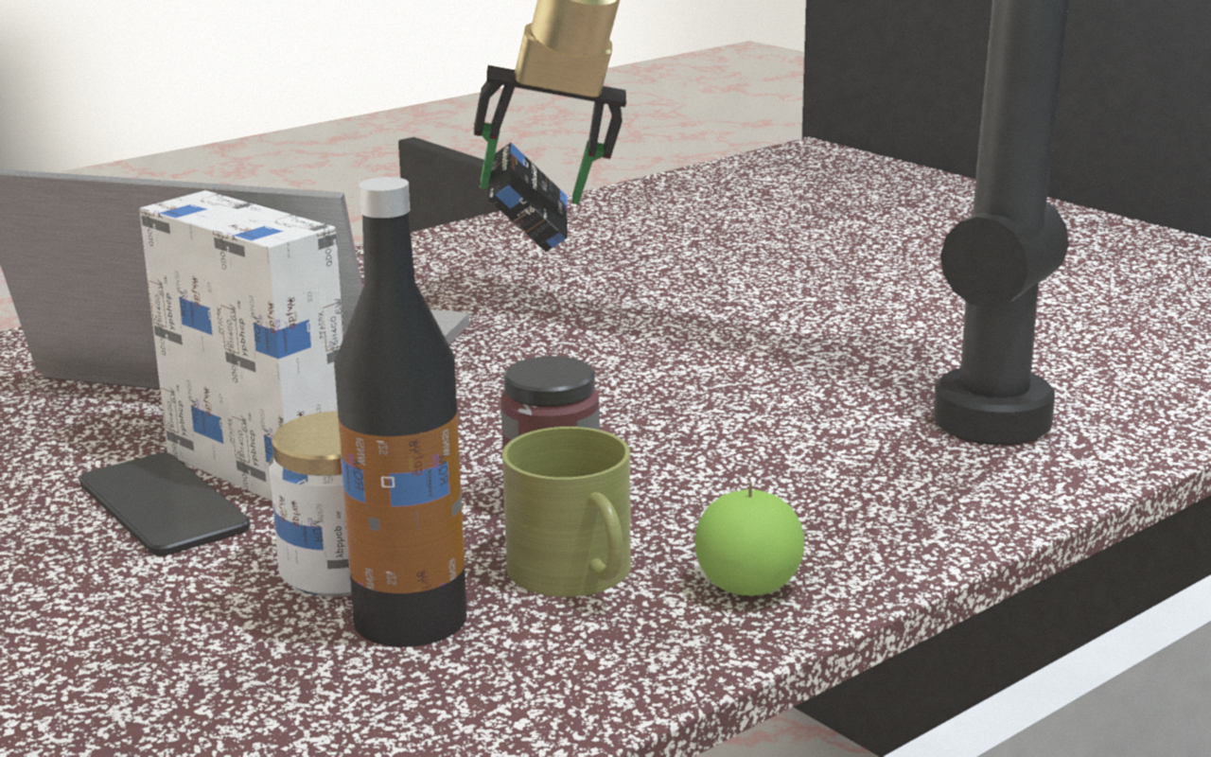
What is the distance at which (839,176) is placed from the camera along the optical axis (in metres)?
2.191

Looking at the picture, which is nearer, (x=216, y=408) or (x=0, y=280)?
(x=216, y=408)

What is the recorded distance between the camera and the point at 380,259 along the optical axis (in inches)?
42.50

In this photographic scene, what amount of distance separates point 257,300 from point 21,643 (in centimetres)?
29.5

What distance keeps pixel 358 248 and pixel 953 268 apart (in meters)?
0.769

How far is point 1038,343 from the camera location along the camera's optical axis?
5.409ft

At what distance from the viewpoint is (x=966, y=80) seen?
214.4cm

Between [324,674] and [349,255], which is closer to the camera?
[324,674]

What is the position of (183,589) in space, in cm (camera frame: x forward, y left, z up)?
(123.2, 29.3, -14.6)

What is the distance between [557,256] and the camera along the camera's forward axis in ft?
6.264

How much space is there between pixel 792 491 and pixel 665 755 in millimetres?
346

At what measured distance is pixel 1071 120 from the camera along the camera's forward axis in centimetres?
204.1

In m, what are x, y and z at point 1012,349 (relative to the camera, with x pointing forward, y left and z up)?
(1.425, -0.327, 0.023)

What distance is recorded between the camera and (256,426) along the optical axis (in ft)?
4.403

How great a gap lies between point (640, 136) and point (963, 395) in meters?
4.595

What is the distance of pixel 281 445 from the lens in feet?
3.919

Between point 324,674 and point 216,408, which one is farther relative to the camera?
point 216,408
